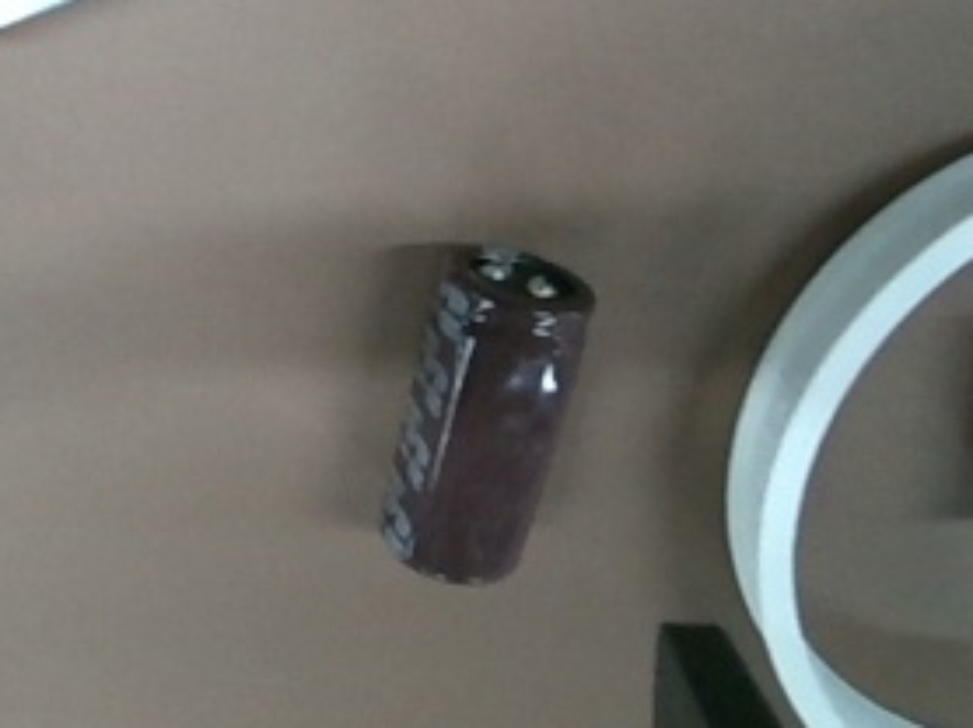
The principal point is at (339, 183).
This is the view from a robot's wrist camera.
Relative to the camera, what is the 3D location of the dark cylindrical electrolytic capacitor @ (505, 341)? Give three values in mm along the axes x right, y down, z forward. (31, 30, 254)
